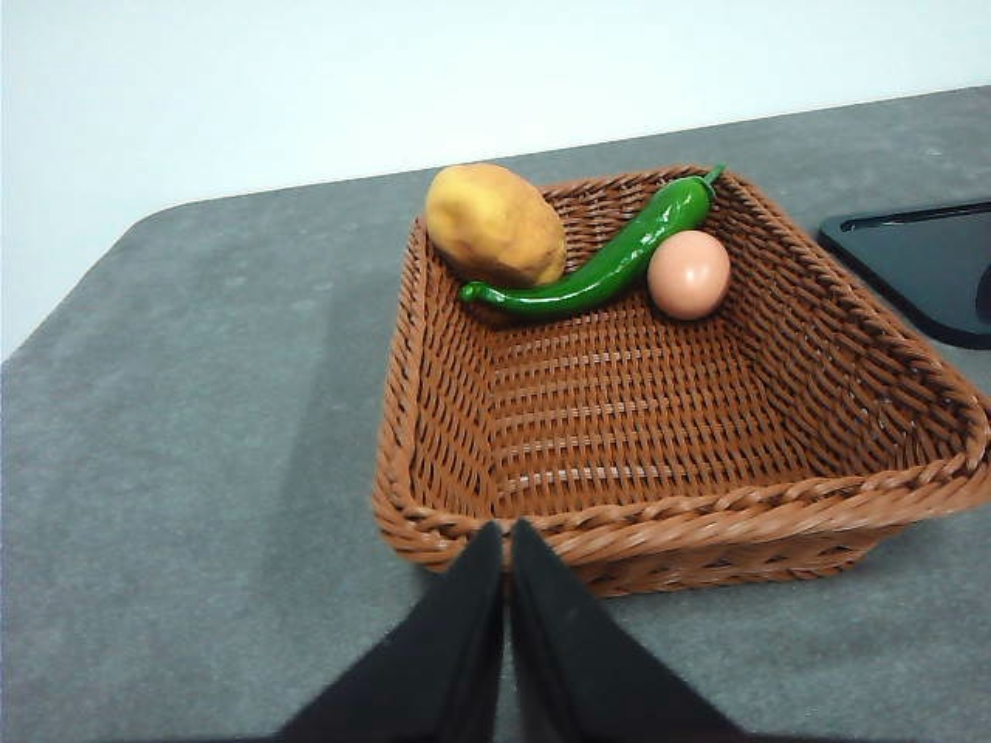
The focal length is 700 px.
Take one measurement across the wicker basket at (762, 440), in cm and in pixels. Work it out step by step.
Physical size ≈ 19.2 cm
Edge pixels: (385, 409), (940, 359)
Apparent size = √((940 − 385)² + (409 − 359)²) = 557 px
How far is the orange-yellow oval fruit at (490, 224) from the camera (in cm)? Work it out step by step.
Physical size ≈ 7.4 cm
Edge pixels: (426, 224), (561, 224)
Apparent size = 561 − 426 = 135 px
Depth = focal length × physical size / apparent size = 700 × 7.4 / 135 = 38.4 cm
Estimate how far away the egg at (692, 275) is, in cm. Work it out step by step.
Physical size ≈ 4.1 cm
Edge pixels: (648, 275), (728, 275)
Apparent size = 728 − 648 = 80 px
Depth = focal length × physical size / apparent size = 700 × 4.1 / 80 = 35.9 cm
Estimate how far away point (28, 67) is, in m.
0.607
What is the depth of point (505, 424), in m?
0.327
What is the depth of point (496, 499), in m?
0.287
